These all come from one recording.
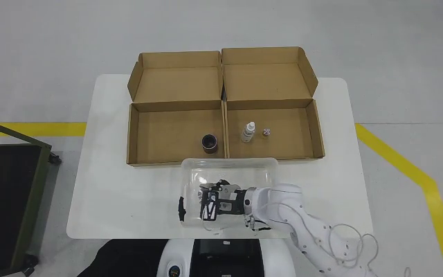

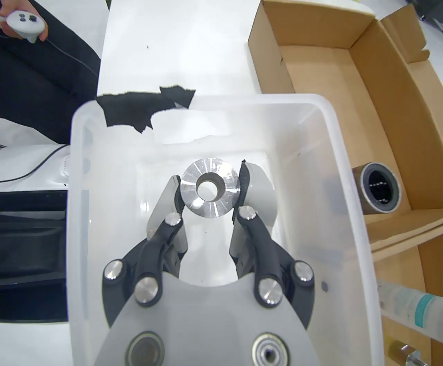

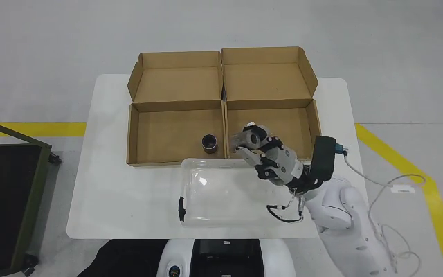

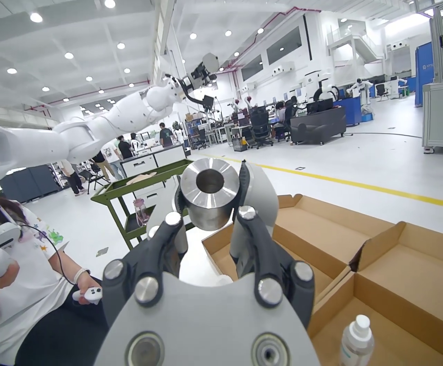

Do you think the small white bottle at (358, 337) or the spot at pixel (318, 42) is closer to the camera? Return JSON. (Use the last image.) {"value": "small white bottle at (358, 337)"}
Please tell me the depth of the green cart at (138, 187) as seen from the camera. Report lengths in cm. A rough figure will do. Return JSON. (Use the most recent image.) {"value_cm": 108}
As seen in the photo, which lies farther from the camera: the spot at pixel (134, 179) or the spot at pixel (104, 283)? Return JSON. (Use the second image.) {"value": "spot at pixel (134, 179)"}
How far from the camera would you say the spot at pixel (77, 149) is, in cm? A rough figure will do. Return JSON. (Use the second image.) {"value_cm": 11}
